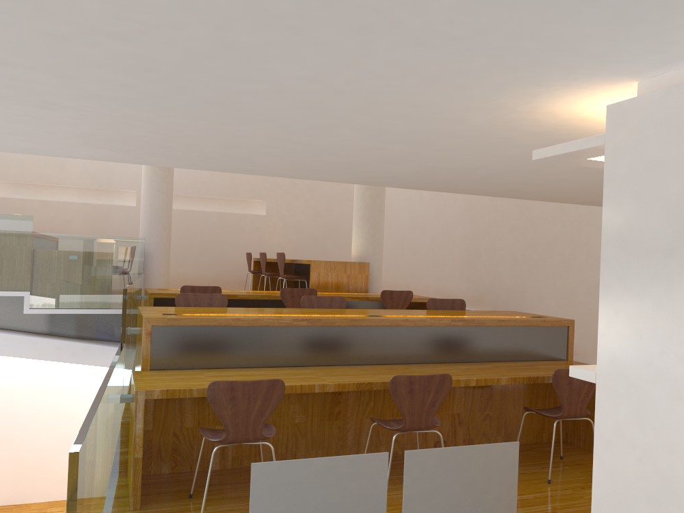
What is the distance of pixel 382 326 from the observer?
410 cm

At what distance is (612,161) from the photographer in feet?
2.68

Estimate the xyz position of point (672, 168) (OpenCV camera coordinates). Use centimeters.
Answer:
(40, -11, 73)

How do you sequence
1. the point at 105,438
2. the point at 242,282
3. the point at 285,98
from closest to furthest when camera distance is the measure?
the point at 285,98
the point at 105,438
the point at 242,282

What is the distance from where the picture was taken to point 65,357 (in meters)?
6.18

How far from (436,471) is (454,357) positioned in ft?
7.55

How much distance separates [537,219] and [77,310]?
209 inches

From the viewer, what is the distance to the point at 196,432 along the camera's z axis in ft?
11.8

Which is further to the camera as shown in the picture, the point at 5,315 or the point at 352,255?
the point at 352,255

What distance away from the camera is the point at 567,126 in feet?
3.53

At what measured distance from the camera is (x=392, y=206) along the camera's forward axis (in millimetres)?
11025

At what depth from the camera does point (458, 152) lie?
137 centimetres

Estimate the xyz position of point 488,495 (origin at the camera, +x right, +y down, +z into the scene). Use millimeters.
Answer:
(515, 843, 2126)

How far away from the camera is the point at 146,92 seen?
0.97m

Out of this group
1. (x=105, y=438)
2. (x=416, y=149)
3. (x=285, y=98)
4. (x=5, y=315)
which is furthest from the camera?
(x=5, y=315)

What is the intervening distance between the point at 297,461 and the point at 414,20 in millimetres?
1534

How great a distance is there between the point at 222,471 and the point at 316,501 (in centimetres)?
192

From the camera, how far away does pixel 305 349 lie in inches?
154

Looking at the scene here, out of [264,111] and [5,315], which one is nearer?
[264,111]

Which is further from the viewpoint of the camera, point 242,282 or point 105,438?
point 242,282

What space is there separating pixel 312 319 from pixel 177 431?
106cm

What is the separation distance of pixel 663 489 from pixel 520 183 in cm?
121

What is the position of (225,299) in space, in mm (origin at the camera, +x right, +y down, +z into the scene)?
(-885, 326, 4588)
